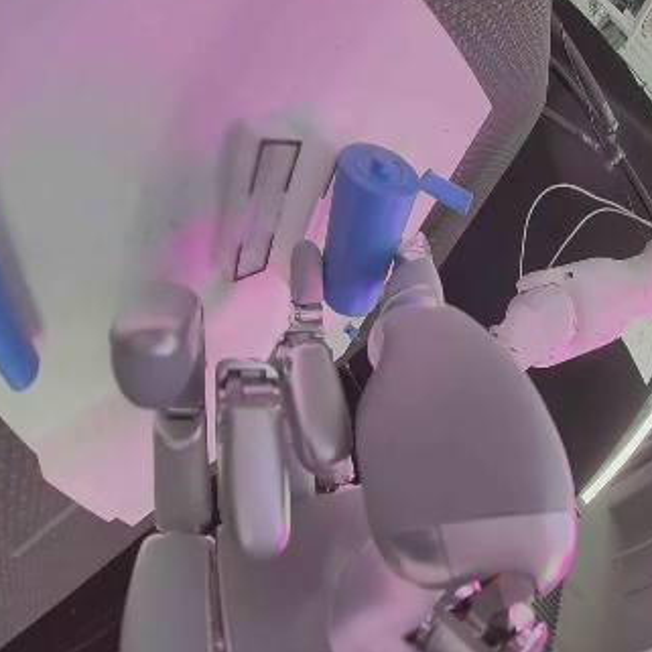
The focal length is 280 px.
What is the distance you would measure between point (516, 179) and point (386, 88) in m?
0.745

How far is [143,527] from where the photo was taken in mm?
274

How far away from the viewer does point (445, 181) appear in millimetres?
190

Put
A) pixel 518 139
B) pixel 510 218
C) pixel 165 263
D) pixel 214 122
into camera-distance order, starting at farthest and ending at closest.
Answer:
pixel 510 218 → pixel 518 139 → pixel 165 263 → pixel 214 122

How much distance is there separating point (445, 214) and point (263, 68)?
14.59 inches

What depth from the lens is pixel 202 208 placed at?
3.72 inches

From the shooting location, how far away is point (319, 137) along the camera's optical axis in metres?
0.112

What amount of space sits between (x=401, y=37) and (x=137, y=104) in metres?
0.112

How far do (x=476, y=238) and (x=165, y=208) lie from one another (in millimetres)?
815

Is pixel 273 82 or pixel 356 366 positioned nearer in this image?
pixel 273 82

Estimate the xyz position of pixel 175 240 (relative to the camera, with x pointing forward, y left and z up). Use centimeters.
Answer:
(9.4, 5.7, 2.6)

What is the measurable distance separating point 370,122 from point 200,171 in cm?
8.9

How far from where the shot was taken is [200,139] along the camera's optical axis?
76 millimetres

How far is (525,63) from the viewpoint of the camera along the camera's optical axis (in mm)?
197

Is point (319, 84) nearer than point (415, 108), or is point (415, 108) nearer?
point (319, 84)

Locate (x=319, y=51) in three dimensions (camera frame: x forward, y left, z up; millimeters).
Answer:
(82, 4, 81)

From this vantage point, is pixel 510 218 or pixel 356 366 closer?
pixel 510 218

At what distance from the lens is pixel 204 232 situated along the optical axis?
0.102 meters

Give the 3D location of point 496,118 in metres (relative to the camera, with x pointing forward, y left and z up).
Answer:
(0.254, -0.202, 0.205)

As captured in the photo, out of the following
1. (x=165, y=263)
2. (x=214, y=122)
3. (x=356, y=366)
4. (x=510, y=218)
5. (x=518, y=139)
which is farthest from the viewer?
(x=356, y=366)

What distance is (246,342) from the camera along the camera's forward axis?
0.610ft

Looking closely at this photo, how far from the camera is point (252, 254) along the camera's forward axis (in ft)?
0.386

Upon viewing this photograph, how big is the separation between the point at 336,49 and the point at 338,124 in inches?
1.20
